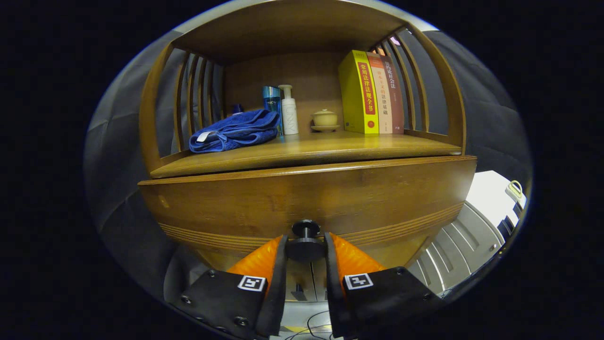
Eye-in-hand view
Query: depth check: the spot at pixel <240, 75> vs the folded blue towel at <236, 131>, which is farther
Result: the spot at pixel <240, 75>
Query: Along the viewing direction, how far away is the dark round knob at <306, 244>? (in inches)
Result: 4.8 in
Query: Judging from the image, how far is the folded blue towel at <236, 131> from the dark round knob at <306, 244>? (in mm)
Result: 228 mm
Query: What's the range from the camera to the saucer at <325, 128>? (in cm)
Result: 41.2 cm
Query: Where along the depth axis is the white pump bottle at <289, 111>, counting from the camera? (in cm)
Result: 42.2 cm
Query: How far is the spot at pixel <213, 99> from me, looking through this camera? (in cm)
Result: 36.7 cm
